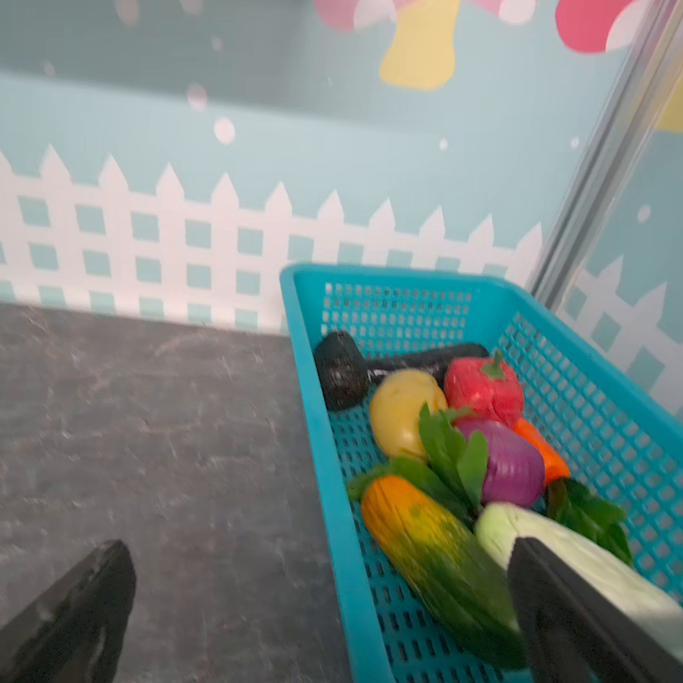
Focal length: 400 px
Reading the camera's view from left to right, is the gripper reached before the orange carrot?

yes

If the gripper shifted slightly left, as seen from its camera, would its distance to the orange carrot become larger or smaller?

larger

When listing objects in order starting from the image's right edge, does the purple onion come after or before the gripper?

before

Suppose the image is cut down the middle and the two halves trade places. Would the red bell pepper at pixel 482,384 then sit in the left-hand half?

yes

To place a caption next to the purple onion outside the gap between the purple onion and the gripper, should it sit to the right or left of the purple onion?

right

